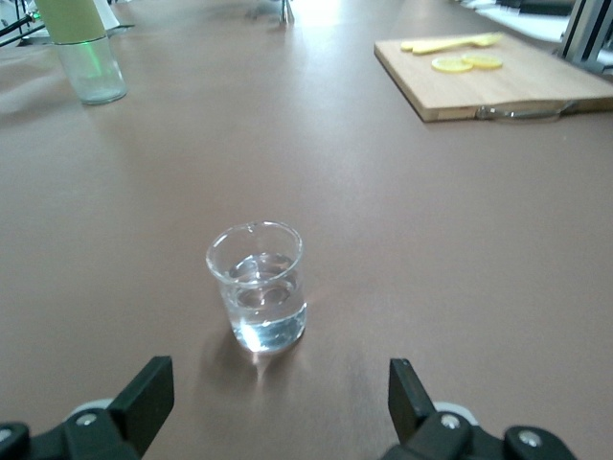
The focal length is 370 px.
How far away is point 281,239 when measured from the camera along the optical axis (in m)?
0.206

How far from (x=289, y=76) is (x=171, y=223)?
39.1 cm

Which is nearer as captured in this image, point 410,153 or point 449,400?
point 449,400

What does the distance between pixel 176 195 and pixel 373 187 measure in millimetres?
180

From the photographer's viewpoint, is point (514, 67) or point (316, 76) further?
point (316, 76)

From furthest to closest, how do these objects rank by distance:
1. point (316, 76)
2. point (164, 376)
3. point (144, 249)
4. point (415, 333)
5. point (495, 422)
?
point (316, 76), point (144, 249), point (415, 333), point (495, 422), point (164, 376)

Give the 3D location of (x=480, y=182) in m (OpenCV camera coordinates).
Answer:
(0.153, -0.044, 0.330)

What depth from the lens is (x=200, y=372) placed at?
0.201 meters

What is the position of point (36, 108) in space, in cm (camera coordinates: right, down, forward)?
(-40.8, -18.4, 55.0)

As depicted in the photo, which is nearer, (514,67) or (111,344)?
(111,344)

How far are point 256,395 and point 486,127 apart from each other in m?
0.375

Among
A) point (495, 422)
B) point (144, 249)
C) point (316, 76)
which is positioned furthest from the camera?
point (316, 76)

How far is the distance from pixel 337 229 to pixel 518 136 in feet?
0.818

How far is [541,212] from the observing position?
0.956 ft

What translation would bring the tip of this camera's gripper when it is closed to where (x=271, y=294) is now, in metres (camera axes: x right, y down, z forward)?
(-0.008, -0.029, 0.019)

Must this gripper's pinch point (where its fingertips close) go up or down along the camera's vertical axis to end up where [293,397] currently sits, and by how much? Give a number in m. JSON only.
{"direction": "down", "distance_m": 0.024}

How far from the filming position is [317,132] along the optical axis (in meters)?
0.427

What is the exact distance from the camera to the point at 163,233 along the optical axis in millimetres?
299

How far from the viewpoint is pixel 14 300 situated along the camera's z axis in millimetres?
250

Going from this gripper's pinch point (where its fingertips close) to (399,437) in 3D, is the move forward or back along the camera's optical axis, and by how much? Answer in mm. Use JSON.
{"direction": "back", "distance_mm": 30}

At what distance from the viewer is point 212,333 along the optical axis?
0.220 meters

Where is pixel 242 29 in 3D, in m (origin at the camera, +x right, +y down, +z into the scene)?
(-0.165, -0.506, 0.920)

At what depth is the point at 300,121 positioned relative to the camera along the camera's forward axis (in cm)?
45.7

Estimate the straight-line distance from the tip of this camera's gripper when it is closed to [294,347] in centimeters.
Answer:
4.7

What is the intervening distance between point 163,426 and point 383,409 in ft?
0.354

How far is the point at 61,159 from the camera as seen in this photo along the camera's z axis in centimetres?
41.4

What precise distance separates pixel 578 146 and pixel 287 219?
0.306m
